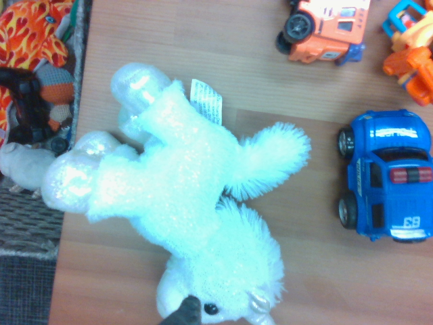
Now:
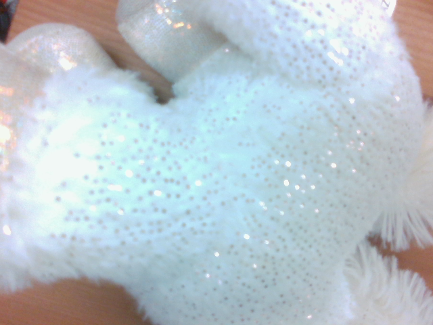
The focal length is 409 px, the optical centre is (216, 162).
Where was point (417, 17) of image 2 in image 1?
[245, 99]
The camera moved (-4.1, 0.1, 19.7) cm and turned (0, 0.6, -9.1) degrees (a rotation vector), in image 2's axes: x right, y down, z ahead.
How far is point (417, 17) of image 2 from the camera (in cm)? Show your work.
Same point in image 1: (245, 99)
Lens distortion: small
With the camera's turn undone = (245, 99) rotated by (0, -0.6, 9.1) degrees = (250, 104)
Parallax in x = 250 - 417 = -167 px
Pixels from centre = 250 - 216 = 34 px
Depth = (focal length * move right - pixels from centre * move ahead) / parallax = (409 * (-4.1) - 34 * 19.7) / (-167) = (-1676.9 - 669.8) / (-167) = -2346.7 / (-167) = 14.1 cm
